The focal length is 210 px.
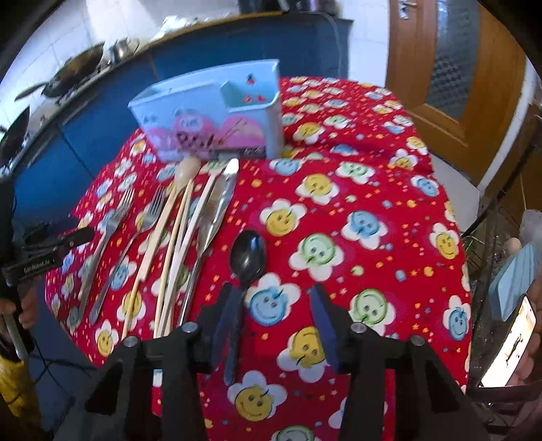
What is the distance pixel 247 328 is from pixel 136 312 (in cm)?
10.7

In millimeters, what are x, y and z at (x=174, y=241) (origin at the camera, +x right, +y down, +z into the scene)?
(-93, 6, 184)

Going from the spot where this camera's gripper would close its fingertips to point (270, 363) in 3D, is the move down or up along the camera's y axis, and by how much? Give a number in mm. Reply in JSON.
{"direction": "down", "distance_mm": 50}

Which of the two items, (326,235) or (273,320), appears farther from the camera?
(326,235)

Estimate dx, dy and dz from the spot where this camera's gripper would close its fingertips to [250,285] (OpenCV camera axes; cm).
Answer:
(-1.7, 0.1, 2.4)

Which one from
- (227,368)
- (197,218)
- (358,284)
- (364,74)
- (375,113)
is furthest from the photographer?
(364,74)

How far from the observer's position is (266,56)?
2.243ft

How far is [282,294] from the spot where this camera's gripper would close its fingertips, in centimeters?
1.9

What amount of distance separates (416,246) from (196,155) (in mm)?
269

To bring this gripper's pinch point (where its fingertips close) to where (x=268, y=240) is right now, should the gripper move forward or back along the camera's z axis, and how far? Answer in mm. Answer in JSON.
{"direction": "forward", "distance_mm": 43}

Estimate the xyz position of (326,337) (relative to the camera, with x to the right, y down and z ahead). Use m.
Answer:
(0.024, 0.045, 0.082)

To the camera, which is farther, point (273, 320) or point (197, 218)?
point (197, 218)

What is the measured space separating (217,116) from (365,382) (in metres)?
0.237

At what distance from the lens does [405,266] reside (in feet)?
0.468

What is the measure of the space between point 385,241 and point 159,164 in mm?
308

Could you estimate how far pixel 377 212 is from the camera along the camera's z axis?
0.173 meters

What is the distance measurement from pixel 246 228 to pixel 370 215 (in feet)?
0.370

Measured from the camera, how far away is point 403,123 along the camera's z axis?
25.5 cm

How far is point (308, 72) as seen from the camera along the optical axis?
0.891 metres

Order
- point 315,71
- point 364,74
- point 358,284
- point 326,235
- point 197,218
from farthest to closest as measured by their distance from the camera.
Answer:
1. point 364,74
2. point 315,71
3. point 197,218
4. point 326,235
5. point 358,284

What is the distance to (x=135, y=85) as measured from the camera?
1.451ft

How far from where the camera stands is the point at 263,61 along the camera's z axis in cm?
17.2

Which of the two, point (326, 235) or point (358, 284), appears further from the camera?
point (326, 235)

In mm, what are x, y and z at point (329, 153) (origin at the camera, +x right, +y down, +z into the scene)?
(73, -103, 240)

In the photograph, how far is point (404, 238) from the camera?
155mm

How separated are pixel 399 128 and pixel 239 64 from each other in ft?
0.801

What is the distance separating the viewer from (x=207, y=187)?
205 millimetres
